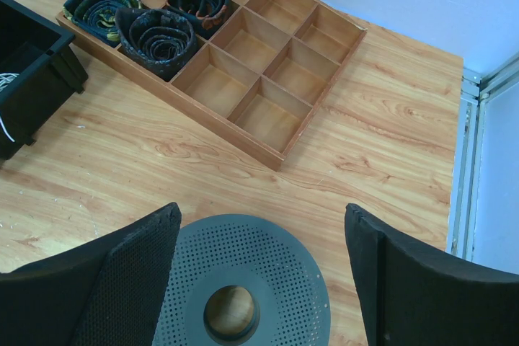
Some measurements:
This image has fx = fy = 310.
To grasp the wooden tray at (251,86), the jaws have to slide left.
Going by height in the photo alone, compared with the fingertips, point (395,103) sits higher.
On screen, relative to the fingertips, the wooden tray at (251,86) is higher.
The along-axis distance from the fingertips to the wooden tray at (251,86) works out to 27.7 centimetres.
